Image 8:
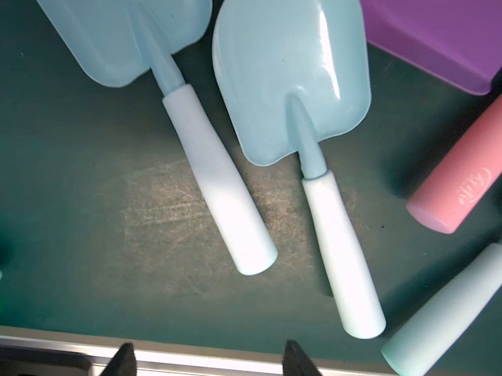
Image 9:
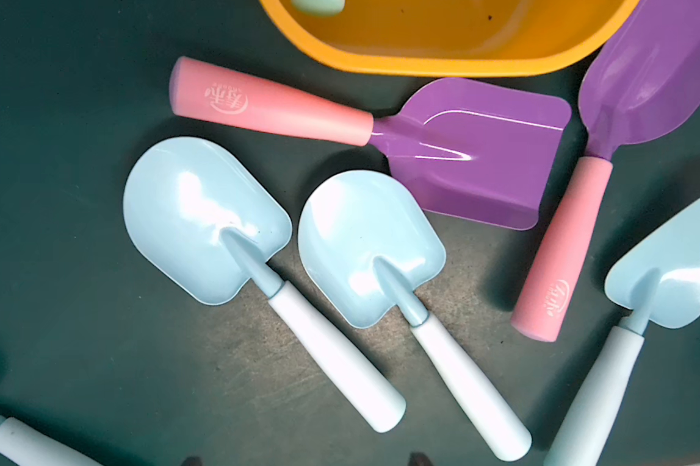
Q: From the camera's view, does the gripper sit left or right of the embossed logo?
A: right
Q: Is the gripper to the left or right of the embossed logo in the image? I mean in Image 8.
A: left
